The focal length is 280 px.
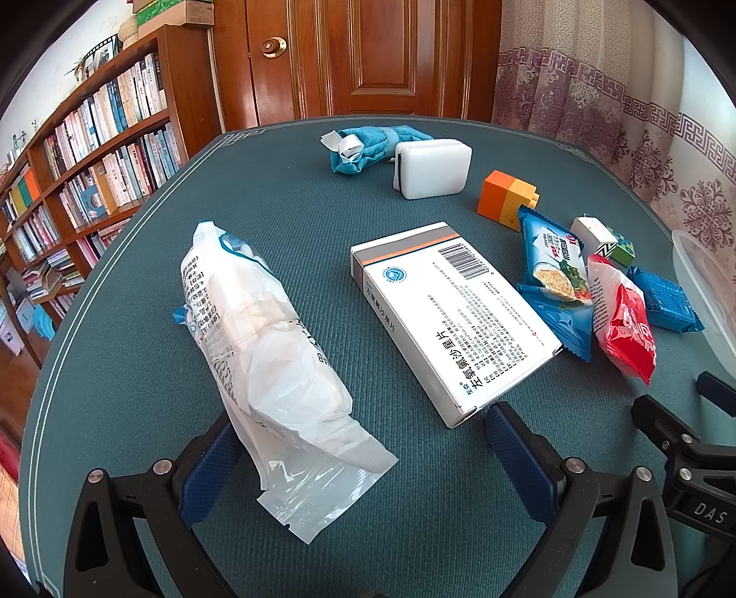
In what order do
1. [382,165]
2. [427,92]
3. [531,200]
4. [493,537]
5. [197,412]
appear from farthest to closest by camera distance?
1. [427,92]
2. [382,165]
3. [531,200]
4. [197,412]
5. [493,537]

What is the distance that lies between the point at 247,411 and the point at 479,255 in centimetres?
13.3

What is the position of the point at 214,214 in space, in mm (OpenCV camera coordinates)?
(-142, -99, 216)

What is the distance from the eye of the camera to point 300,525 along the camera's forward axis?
80 mm

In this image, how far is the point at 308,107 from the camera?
2.118ft

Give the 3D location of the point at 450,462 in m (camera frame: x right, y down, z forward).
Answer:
(0.032, 0.056, 0.101)

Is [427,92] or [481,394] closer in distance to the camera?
[481,394]

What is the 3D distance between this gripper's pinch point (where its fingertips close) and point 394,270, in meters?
0.062

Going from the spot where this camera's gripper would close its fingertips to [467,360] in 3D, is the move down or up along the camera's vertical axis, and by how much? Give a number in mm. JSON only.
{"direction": "up", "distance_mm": 20}

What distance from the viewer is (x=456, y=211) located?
0.673 feet

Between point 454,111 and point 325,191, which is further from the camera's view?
point 454,111

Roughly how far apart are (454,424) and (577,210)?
0.276 metres

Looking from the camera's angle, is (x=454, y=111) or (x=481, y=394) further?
(x=454, y=111)

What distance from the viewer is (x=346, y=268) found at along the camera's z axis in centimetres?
16.6

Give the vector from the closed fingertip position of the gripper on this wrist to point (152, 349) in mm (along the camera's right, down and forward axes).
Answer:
(-130, -19, 2)

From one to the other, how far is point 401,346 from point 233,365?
0.240ft

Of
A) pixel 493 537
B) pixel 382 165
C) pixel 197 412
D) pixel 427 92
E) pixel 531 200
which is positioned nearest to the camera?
pixel 493 537

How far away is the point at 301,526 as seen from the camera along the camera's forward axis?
0.264ft

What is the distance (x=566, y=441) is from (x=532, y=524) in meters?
0.042

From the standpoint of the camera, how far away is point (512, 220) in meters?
0.188

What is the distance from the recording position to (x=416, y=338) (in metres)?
0.112

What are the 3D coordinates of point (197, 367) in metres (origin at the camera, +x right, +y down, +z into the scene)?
(-0.090, 0.023, 0.127)

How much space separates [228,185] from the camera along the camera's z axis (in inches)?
9.90

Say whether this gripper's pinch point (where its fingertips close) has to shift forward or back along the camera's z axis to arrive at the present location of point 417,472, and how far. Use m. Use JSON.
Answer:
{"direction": "back", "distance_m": 0.031}

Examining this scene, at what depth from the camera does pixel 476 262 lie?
140mm

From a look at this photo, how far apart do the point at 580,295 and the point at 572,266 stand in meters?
0.026

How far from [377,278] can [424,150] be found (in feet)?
0.412
